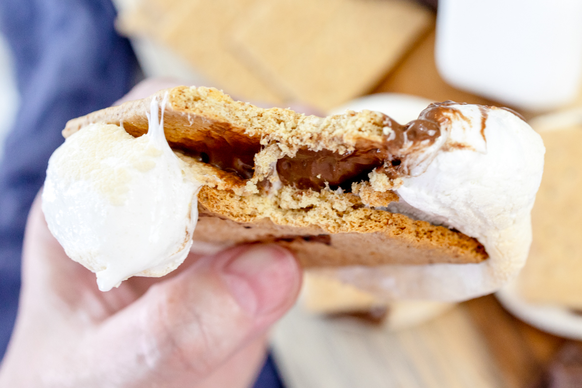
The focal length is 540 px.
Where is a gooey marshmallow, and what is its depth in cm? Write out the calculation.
Location: (468, 203)
Opposite edges: (411, 298), (519, 118)
Size in pixels = sqrt((519 - 411)^2 + (298 - 118)^2) = 210 px
Physical size: about 2.9 cm
Distance from the camera = focal length * physical size / size in pixels = 540 * 2.9 / 210 = 7.5 cm
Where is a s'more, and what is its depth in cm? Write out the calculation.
Location: (300, 191)
Opposite edges: (46, 181), (531, 202)
Size in pixels = sqrt((531 - 46)^2 + (202 - 181)^2) = 485 px
Physical size: about 7.0 cm
Distance from the camera = focal length * physical size / size in pixels = 540 * 7.0 / 485 = 7.8 cm
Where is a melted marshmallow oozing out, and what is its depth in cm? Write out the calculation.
Location: (121, 202)
Opposite edges: (88, 127), (154, 275)
Size in pixels = sqrt((154 - 88)^2 + (275 - 127)^2) = 162 px
Physical size: about 2.3 cm
Distance from the camera = focal length * physical size / size in pixels = 540 * 2.3 / 162 = 7.7 cm
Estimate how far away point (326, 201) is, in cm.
8.2
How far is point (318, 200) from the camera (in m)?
0.082
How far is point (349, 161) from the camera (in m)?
0.077
